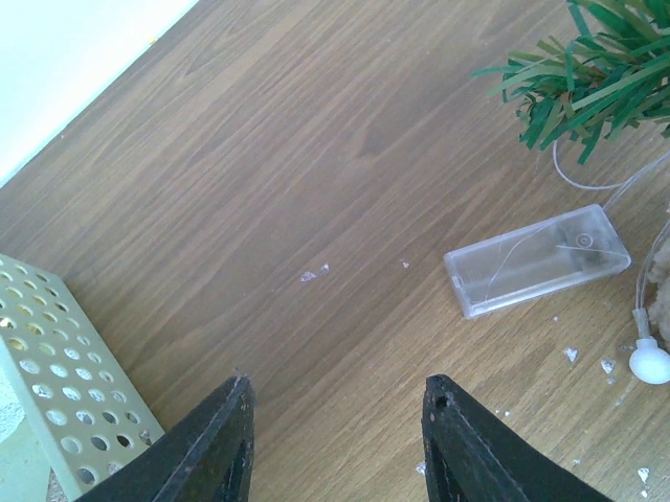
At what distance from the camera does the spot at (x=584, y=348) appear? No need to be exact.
About 19cm
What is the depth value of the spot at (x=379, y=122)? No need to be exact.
About 26cm
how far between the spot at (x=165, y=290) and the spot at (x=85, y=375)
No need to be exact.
About 7cm
